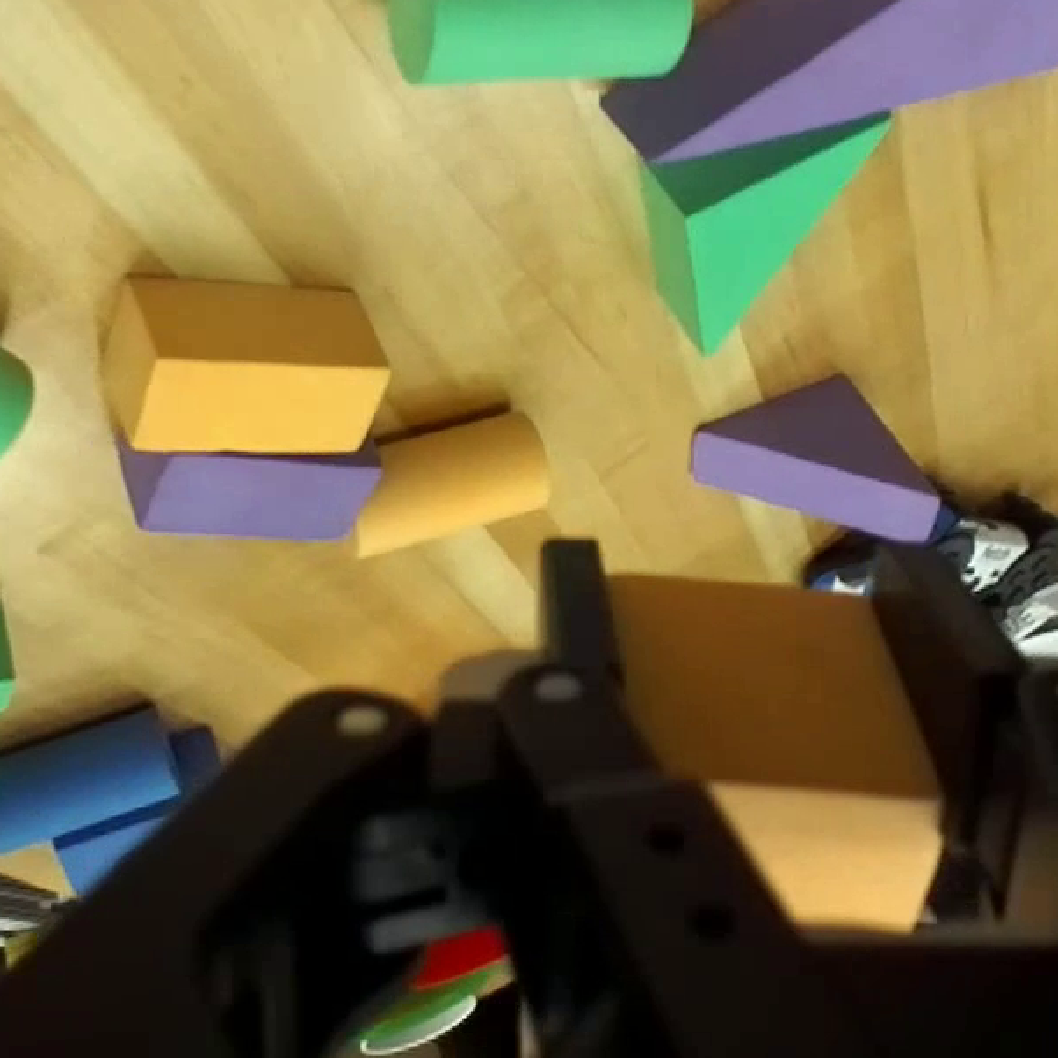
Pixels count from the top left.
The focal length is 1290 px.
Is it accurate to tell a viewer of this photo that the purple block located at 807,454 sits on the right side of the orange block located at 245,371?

Yes

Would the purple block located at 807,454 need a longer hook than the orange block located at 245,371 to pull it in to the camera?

Yes

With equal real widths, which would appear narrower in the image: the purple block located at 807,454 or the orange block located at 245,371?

The purple block

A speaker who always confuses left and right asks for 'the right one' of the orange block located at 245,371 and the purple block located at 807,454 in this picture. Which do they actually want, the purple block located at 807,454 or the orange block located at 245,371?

The orange block

